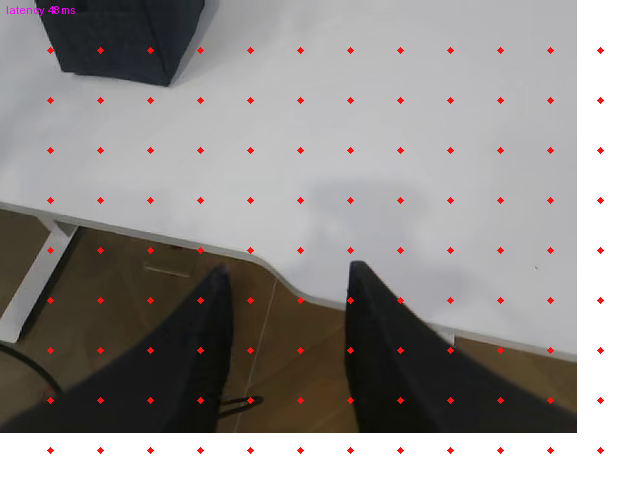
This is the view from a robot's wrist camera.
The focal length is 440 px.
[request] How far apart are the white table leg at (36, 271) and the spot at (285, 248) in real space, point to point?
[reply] 111.1 centimeters
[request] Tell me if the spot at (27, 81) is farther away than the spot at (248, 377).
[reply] nope
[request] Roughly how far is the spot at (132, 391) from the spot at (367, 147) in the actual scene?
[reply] 38.1 centimeters
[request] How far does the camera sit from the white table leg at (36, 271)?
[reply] 122.6 centimeters
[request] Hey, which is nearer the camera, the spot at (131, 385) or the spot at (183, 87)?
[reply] the spot at (131, 385)
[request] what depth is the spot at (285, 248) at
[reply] 37.2 centimeters
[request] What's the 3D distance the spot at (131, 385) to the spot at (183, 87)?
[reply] 44.2 centimeters
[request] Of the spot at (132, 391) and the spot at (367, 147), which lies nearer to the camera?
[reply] the spot at (132, 391)
